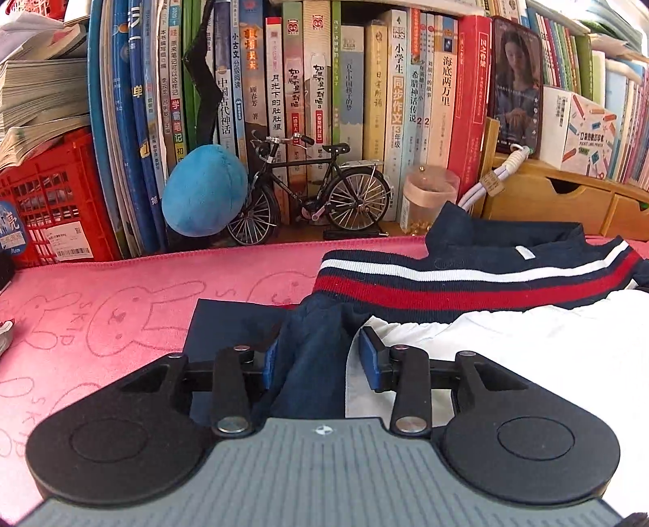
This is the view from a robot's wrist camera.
1. Estimate the distance between the camera and the point at (451, 228). Use a full sentence.
The point at (451, 228) appears at a camera distance of 20.6 cm.
2. What's the straight distance from the point at (261, 50) over to the point at (451, 228)? Use a full sentence.
From the point at (261, 50) to the point at (451, 228) it is 21.6 cm.
3. The point at (228, 380) vs the point at (284, 99), which is nearer the lens? Use a full sentence.
Of the point at (228, 380) and the point at (284, 99), the shallower in depth is the point at (228, 380).
4. Is the point at (261, 50) at a shallower depth than the point at (497, 197)? Answer yes or no.
Yes
5. Range to the point at (125, 450)? Use a full sentence.
The point at (125, 450) has a depth from the camera of 4.4 cm.
6. Distance from the point at (497, 197) to the point at (87, 127)? Use a full sentence.
The point at (87, 127) and the point at (497, 197) are 39.3 cm apart.
7. how far between the point at (228, 380) and the point at (284, 99)
Use a full sentence.
In the real scene, the point at (228, 380) and the point at (284, 99) are separated by 24.0 cm, point to point.
8. In this image, is the point at (87, 127) over 30 cm away from the camera? Answer yes or no.
No
